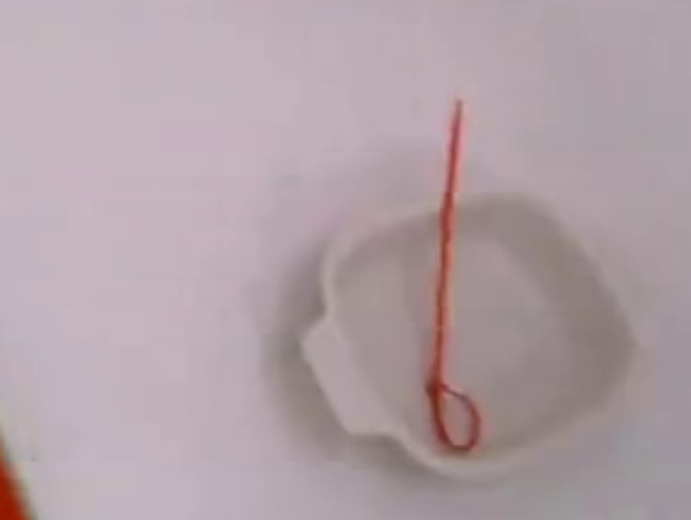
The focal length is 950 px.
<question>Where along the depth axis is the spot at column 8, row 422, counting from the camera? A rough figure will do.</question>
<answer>about 16 inches</answer>
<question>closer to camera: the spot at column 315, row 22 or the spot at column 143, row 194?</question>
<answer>the spot at column 143, row 194</answer>
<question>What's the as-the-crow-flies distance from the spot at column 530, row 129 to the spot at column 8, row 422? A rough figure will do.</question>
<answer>about 16 inches</answer>
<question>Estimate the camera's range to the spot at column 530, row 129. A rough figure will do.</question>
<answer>about 27 inches</answer>
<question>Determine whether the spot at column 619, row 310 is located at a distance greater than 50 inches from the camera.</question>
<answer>no</answer>
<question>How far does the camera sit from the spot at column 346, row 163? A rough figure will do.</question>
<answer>about 23 inches</answer>
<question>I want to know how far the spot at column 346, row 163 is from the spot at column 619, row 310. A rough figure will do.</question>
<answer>about 7 inches</answer>
